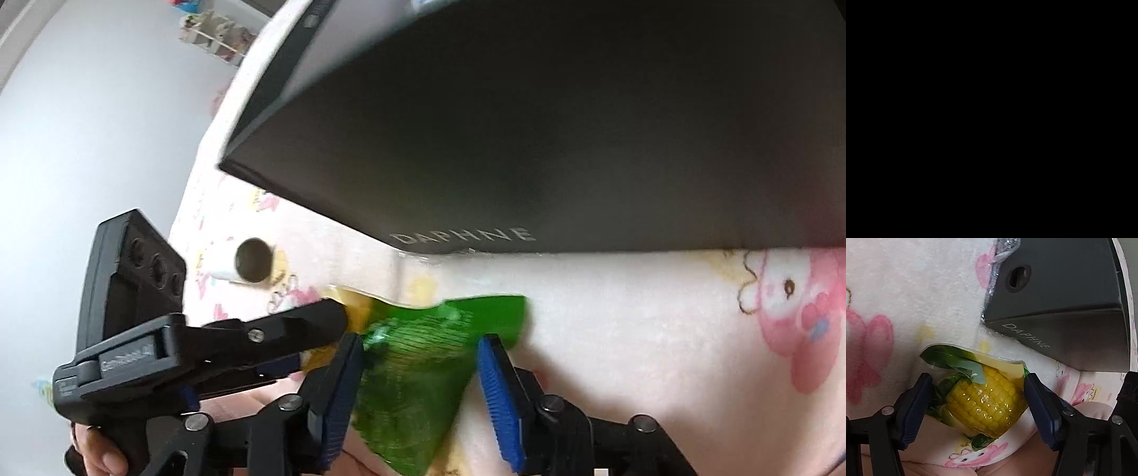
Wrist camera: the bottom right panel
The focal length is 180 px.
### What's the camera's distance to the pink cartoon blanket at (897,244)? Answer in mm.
97 mm.

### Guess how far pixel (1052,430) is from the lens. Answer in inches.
3 in.

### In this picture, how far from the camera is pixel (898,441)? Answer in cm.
7 cm.

